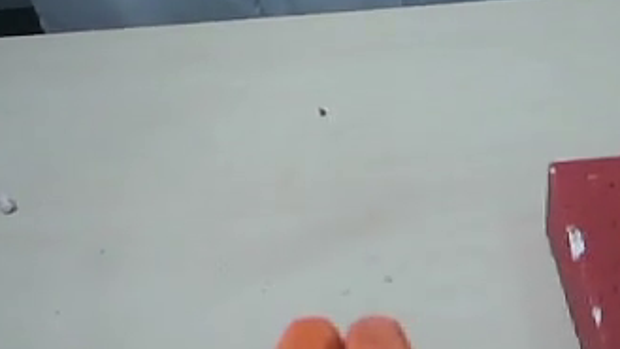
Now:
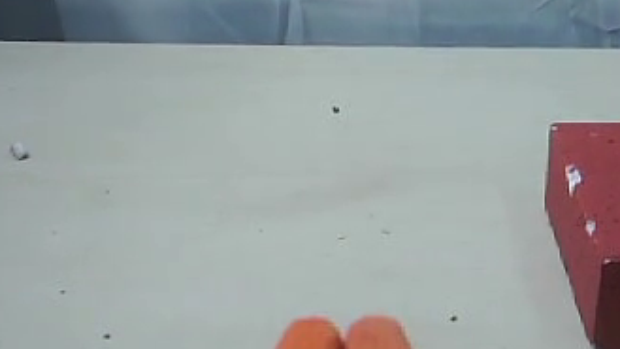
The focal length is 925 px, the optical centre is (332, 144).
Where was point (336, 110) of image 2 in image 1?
[323, 112]
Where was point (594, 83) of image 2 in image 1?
[587, 44]
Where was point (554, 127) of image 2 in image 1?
[553, 168]
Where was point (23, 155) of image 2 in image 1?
[11, 208]
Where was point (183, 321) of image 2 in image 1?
out of view
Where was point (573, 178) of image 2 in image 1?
[576, 243]
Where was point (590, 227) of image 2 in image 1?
[597, 314]
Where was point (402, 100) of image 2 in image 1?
[390, 89]
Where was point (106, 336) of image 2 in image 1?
out of view
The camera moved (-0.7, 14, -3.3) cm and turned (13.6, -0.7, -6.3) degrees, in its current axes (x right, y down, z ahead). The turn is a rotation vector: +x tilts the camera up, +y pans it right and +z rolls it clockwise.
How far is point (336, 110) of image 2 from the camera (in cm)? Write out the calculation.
Match in image 1: (323, 112)
Lens distortion: small
With the camera's turn undone = (323, 112) rotated by (-13.6, 0.7, 6.3) degrees = (326, 334)
Disparity in y = 334 - 110 = 224 px
Pixels from centre = 334 - 144 = 190 px
Depth = (focal length × move down - pixels from centre × move ahead) / disparity = (925 × 14 - 190 × (-3.3)) / 224 = (12950 - (-627)) / 224 = 13577 / 224 = 60.6 cm
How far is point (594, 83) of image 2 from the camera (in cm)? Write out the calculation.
Match in image 1: (587, 44)
Lens distortion: small
With the camera's turn undone = (587, 44) rotated by (-13.6, 0.7, 6.3) degrees = (598, 294)
Disparity in y = 294 - 83 = 211 px
Pixels from centre = 294 - 144 = 150 px
Depth = (focal length × move down - pixels from centre × move ahead) / disparity = (925 × 14 - 150 × (-3.3)) / 211 = (12950 - (-495)) / 211 = 13445 / 211 = 63.7 cm
